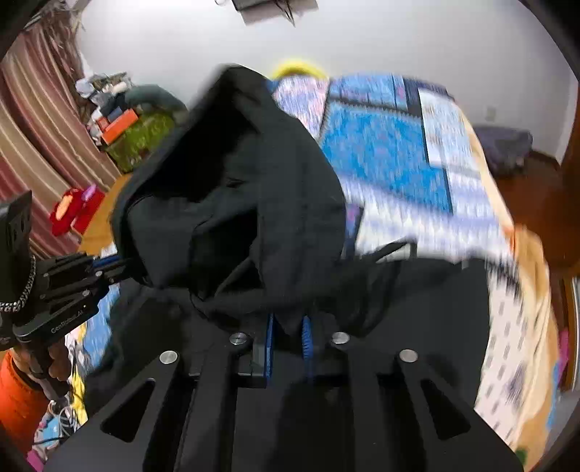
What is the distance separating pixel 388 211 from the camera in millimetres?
272

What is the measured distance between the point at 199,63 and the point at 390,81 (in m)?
1.240

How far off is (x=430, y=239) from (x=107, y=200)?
42.42 inches

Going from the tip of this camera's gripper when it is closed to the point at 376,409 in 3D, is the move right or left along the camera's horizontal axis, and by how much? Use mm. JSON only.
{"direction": "right", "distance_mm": 25}

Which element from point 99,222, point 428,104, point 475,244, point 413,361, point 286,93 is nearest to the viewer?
point 413,361

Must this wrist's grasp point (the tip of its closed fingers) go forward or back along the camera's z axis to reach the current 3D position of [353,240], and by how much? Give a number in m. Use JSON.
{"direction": "forward", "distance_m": 0.130}

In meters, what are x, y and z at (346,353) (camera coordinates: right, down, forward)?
(0.023, 0.041, 0.071)

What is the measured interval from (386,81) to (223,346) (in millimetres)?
649

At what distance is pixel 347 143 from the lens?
0.405 metres

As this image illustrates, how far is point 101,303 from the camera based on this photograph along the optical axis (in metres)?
0.325

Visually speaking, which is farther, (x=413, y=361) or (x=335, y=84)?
(x=335, y=84)

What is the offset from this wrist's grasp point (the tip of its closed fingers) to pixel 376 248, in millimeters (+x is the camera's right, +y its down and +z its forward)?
(109, -28, 118)

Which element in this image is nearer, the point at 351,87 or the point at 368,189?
the point at 368,189

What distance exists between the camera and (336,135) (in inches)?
16.50

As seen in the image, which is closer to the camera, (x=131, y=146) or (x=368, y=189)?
(x=368, y=189)

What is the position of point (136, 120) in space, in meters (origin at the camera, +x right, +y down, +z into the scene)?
(-0.973, -0.798, 1.090)

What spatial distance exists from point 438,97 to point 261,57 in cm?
104.4

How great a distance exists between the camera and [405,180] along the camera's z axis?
326mm

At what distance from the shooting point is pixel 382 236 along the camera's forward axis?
0.255 metres

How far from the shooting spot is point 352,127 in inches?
16.36

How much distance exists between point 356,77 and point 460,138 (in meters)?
0.304

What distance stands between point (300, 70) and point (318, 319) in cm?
133.9

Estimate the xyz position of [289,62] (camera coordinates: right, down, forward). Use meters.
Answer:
(0.035, -1.010, 0.972)

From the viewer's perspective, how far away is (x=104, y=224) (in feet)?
2.101

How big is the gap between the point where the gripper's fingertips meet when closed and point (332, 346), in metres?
0.056

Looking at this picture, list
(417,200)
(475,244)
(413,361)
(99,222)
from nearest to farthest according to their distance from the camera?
(413,361) < (475,244) < (417,200) < (99,222)

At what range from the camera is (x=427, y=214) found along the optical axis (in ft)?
0.883
